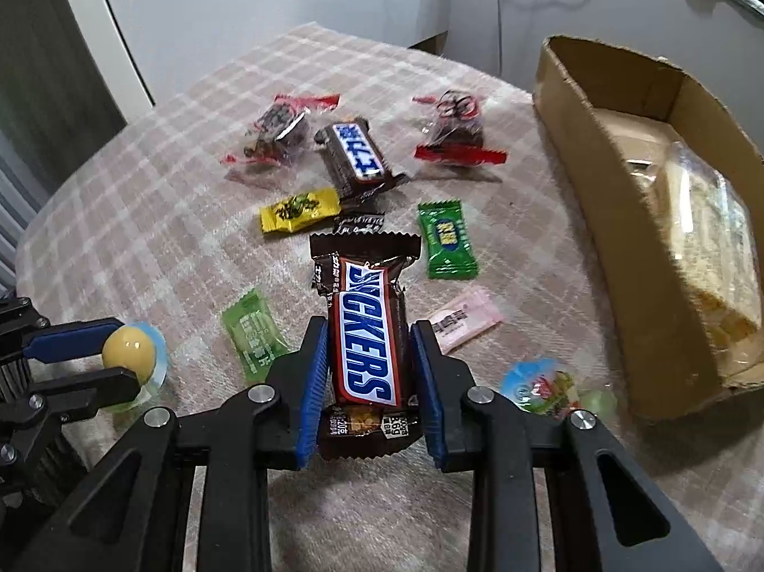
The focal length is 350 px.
Suppose the yellow candy at (300,210) is centered in the frame; which way should the camera turn to center the pink packet at (466,316) instead, left or right?
Right.
If the jelly cup at (131,343) and the pink packet at (466,316) traded places, would the jelly cup at (131,343) then be on the left or right of the pink packet at (466,316) in the photo?
Right.
To tow the jelly cup at (131,343) further from the centre of the photo, which side of it should the rope be tied to, left or right?
Left.
Suppose the picture is rotated 270 degrees clockwise. Is the open cardboard box at (589,150) then in the bottom or top half?
Top.
When rendering a z-buffer whose values increase with distance from the camera, which has the smaller value, the jelly cup at (131,343) or the yellow candy at (300,210)?
The jelly cup.
